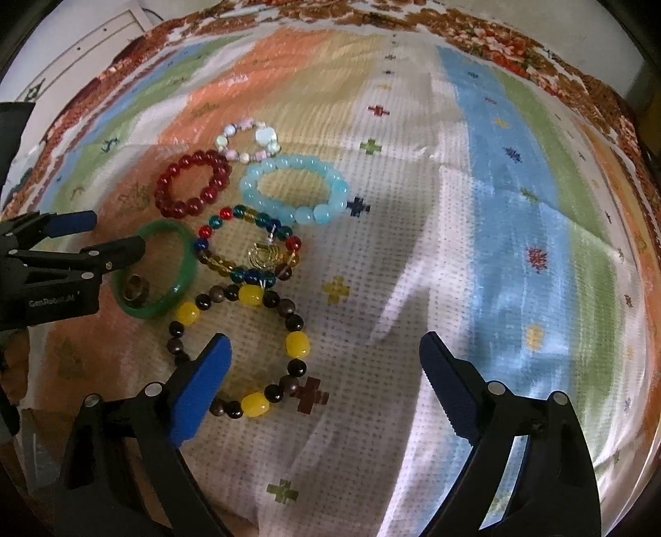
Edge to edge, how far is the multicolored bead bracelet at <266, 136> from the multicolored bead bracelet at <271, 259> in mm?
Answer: 42
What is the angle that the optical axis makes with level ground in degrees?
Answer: 68
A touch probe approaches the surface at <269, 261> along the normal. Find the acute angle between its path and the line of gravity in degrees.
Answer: 4
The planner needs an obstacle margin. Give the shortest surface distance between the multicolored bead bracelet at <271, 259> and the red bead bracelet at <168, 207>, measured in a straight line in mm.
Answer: 13
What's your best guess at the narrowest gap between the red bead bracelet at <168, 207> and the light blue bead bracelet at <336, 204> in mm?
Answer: 12
